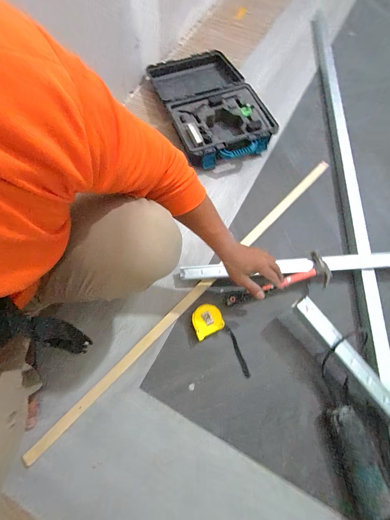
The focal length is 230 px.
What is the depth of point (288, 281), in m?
0.604
